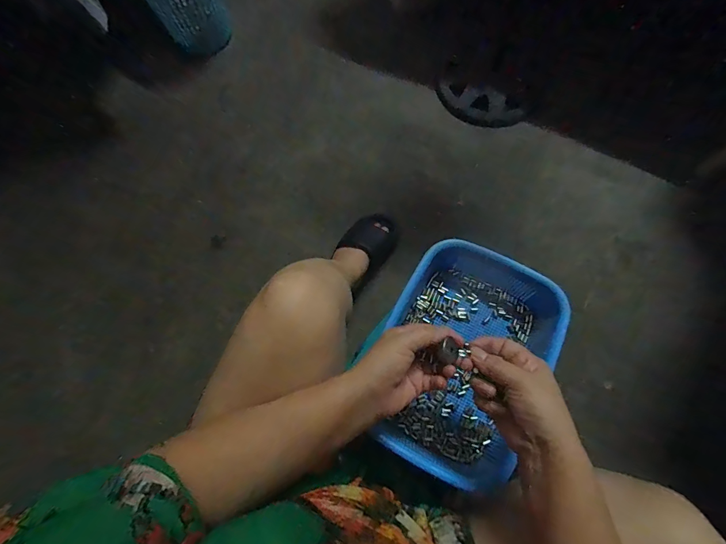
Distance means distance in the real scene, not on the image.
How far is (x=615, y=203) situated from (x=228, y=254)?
1.015 meters

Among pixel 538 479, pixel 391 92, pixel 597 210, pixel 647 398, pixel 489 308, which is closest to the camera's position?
pixel 538 479

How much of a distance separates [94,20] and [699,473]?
1410 millimetres

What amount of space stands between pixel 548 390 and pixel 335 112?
2.977 ft

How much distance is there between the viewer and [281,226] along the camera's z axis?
3.544 ft

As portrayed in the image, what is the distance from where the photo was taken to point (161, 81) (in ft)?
3.164

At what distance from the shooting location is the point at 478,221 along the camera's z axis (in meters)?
1.013

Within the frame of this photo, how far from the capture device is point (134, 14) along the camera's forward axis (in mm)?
886

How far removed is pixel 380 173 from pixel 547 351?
707mm

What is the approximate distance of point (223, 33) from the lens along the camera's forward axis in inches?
40.54

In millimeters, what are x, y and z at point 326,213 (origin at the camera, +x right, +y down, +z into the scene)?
(-109, -177, 1087)

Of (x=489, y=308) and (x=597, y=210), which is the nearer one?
(x=489, y=308)

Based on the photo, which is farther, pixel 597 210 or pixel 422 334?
pixel 597 210

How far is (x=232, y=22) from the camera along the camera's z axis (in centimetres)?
105.1

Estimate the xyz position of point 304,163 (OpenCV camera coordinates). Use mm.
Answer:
(-169, -317, 1051)

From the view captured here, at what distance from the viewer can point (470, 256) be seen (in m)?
0.563

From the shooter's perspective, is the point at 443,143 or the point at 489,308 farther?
the point at 443,143

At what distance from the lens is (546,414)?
32.7cm

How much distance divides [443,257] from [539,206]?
53.4cm

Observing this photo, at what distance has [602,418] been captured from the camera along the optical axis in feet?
2.500

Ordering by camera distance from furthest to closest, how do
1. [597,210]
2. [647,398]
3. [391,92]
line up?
[391,92] > [597,210] > [647,398]

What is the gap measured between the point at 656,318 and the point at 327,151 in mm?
898

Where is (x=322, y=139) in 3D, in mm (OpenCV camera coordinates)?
(-115, -381, 1033)
